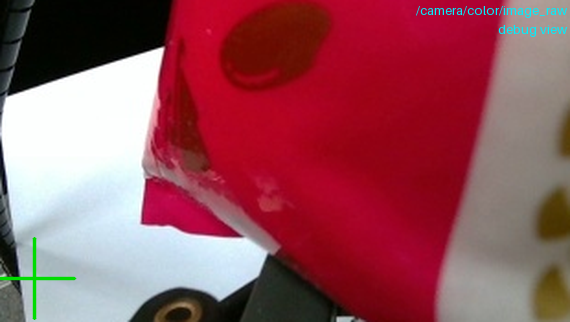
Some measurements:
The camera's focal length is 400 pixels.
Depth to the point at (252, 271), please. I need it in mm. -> 195
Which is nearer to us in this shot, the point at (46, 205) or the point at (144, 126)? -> point at (46, 205)
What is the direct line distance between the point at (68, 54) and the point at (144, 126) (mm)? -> 668
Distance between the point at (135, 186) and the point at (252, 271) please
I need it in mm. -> 103
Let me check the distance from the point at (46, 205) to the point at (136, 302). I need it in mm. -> 103
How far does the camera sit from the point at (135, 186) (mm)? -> 252
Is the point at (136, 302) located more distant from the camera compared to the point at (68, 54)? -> no
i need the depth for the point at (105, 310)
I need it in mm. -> 190
